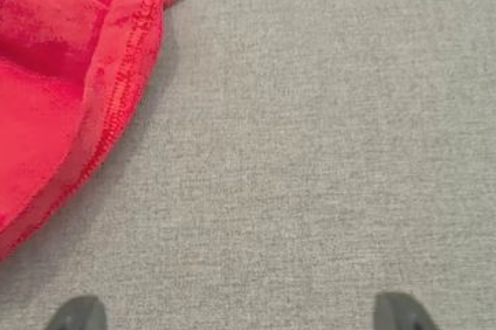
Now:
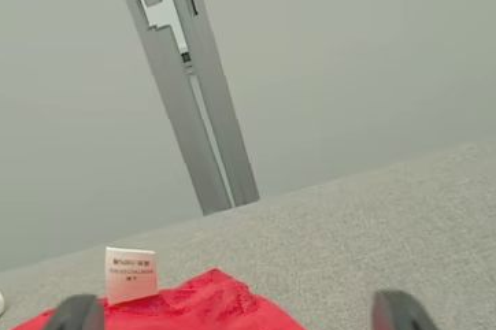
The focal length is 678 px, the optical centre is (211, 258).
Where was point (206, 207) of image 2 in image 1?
out of view
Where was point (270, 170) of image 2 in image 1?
out of view
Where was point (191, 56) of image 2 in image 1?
out of view
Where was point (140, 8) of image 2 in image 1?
out of view
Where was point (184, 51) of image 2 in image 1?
out of view
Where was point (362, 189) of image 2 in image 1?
out of view
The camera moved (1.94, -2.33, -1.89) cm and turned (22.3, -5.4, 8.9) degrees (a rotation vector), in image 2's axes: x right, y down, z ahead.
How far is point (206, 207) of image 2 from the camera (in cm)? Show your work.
Match in image 1: out of view, so can't triangulate
Estimated depth ≈ 83.2 cm
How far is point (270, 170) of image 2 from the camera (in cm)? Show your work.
Match in image 1: out of view, so can't triangulate
Estimated depth ≈ 81.4 cm
